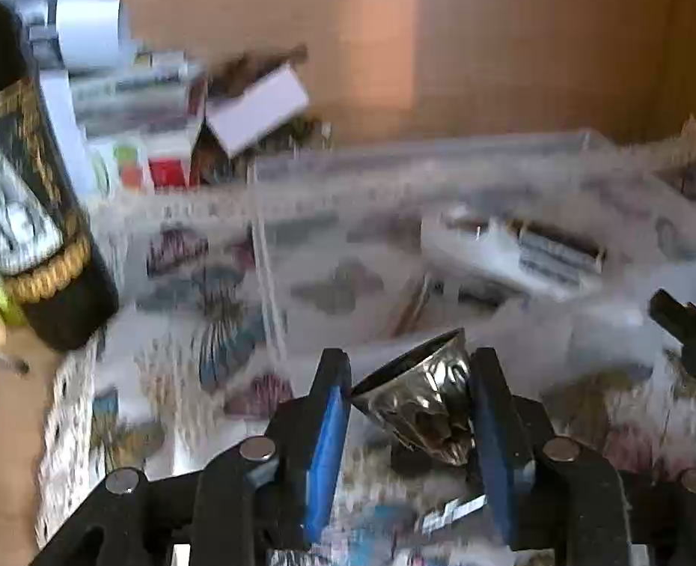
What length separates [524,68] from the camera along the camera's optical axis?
39.9 cm

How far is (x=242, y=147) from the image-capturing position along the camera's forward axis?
317 mm

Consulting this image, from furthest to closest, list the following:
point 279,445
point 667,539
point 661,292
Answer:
point 661,292 → point 279,445 → point 667,539

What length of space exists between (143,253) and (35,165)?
0.114m

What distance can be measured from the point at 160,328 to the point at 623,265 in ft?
1.027

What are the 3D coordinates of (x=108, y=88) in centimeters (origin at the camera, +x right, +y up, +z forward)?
(-15.4, 11.5, 24.0)

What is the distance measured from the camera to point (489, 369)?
0.373 ft

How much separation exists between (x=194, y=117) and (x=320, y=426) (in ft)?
0.823

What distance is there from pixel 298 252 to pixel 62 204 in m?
0.160

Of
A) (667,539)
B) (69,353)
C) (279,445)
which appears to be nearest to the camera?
(667,539)

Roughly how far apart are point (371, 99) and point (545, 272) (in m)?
0.231

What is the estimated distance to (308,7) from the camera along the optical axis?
328mm

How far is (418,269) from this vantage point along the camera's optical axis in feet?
0.964

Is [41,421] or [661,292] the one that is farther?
[41,421]

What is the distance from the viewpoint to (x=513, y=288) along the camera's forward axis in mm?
263

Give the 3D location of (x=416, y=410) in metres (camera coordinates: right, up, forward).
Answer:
(0.018, -0.034, 0.119)

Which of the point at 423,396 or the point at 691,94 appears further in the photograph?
the point at 691,94

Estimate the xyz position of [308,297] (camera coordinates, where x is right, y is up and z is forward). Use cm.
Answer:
(-2.4, -0.9, 28.1)

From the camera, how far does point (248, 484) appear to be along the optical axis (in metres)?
0.077

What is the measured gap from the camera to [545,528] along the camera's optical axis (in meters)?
0.070

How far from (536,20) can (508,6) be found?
0.117 feet

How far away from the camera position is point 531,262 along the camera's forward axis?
0.265m

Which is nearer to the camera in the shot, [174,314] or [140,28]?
[174,314]
